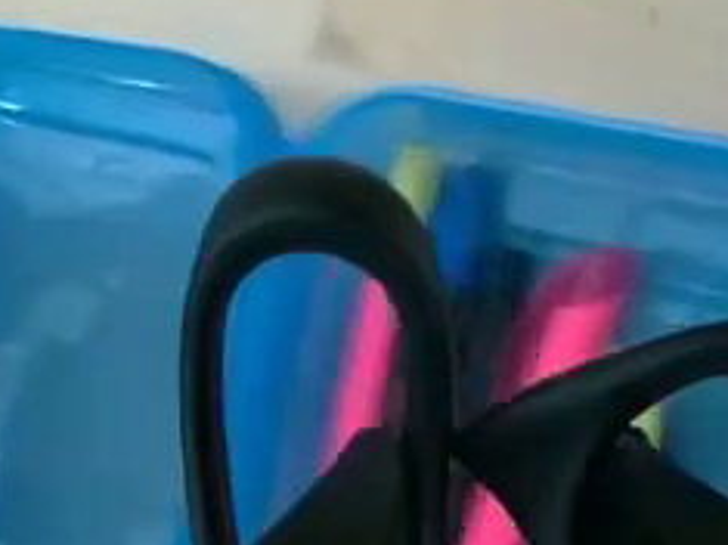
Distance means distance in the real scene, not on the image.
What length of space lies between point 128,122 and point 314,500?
162 millimetres

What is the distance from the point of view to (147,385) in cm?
23.3

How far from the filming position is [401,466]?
0.307 feet

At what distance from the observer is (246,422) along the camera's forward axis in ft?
0.71

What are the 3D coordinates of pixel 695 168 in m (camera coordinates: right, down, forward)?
(0.059, -0.018, 0.176)

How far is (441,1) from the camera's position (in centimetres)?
19.9

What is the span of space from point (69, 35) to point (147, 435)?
0.10m

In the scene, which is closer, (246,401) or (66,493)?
(246,401)

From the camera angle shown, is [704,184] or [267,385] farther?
[267,385]

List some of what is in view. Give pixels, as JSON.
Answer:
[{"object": "black-handled scissors", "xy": [481, 431]}]

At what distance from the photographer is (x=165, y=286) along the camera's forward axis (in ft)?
0.75

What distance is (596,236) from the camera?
0.18m

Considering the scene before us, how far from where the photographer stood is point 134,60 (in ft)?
0.75

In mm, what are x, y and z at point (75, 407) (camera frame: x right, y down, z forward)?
(-69, 33, 243)

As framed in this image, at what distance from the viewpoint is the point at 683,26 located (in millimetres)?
179

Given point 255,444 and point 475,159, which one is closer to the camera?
point 475,159

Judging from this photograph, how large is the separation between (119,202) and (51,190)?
2.1 centimetres

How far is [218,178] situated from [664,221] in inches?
3.80
